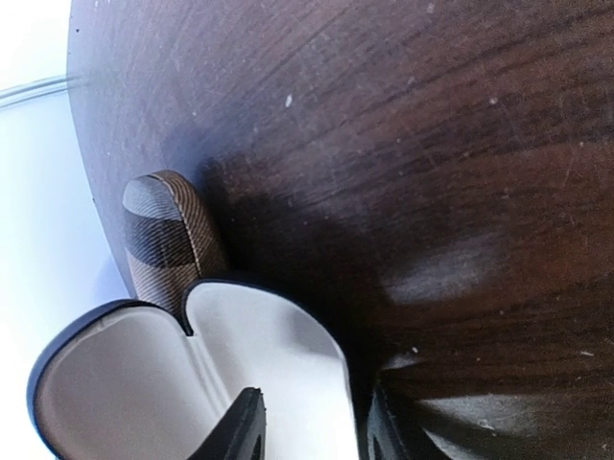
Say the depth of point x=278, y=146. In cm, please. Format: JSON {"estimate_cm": 8.7}
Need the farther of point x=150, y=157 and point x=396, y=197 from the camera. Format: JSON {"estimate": "point x=150, y=157"}
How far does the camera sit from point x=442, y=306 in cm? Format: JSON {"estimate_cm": 6.7}
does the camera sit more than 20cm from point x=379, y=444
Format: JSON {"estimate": false}
